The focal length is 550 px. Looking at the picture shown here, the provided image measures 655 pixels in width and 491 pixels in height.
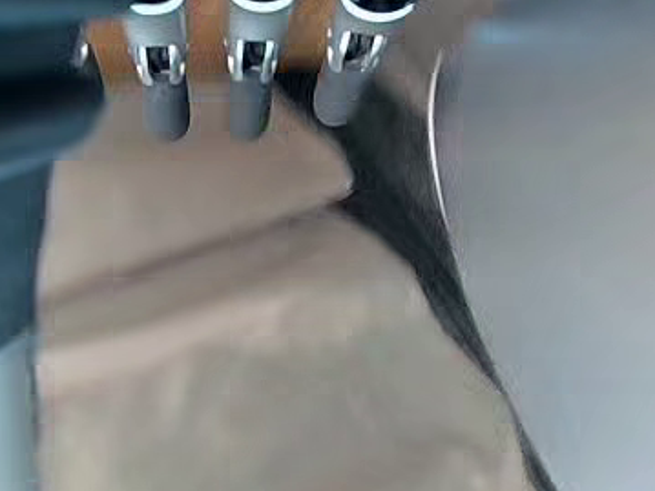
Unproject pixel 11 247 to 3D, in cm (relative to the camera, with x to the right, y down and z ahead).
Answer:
(-4.3, 0.0, 6.9)

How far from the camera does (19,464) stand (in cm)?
10.2

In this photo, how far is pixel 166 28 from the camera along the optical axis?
0.13m

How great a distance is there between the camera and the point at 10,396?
0.09 meters

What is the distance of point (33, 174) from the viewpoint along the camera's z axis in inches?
2.38

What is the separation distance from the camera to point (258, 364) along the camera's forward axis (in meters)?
0.35

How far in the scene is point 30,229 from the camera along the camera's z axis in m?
0.07

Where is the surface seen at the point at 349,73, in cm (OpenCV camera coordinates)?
(0.5, -4.5, 15.1)

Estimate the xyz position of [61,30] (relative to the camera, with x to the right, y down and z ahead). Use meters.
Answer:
(-0.028, -0.023, 0.055)

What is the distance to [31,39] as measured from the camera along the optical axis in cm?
5.3

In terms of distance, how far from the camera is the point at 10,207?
0.202 ft

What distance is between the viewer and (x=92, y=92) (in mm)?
60
